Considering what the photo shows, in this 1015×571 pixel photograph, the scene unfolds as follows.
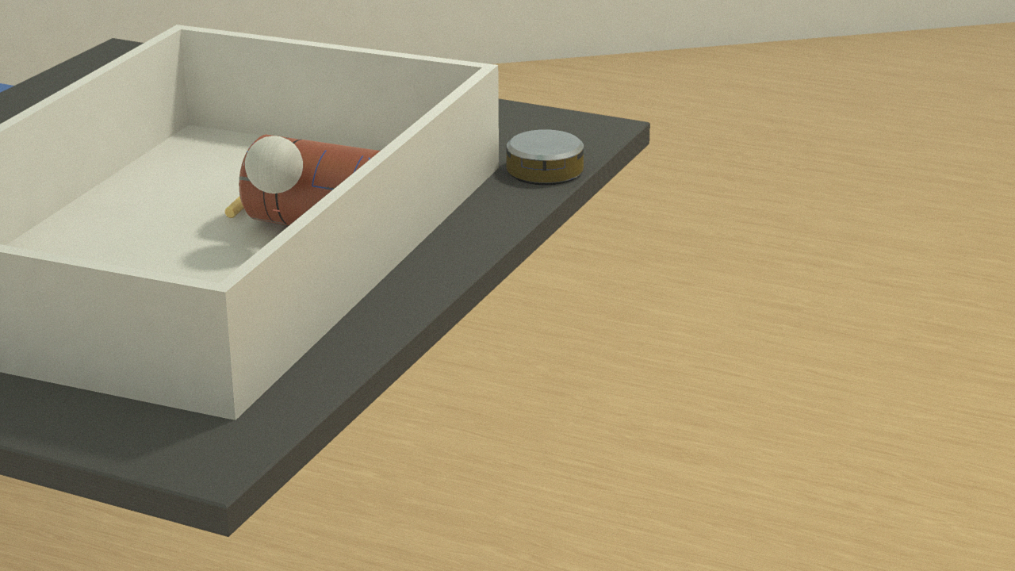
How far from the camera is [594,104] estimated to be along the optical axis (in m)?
4.671

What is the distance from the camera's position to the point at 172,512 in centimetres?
147.2

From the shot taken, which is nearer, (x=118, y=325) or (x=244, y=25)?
(x=118, y=325)

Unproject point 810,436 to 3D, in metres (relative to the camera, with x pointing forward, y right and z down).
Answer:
(3.193, 0.520, 0.260)

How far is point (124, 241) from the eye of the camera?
6.185ft

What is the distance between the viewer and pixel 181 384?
1.570m

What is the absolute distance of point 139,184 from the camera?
2020 mm

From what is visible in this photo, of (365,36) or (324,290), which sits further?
(365,36)

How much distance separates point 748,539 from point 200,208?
1275 mm

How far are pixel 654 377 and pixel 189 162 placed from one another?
4.856 feet

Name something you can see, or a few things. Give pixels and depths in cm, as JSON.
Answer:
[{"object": "ball", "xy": [273, 164], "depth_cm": 180.8}]

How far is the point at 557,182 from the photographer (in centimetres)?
201.7

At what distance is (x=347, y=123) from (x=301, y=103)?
6.0cm

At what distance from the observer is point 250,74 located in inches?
83.52

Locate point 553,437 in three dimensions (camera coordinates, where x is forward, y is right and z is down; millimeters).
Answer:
(3194, 80, 261)

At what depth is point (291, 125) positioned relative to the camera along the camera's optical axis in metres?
2.129

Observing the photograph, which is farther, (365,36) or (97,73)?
(365,36)

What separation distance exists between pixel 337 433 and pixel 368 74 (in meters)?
0.592
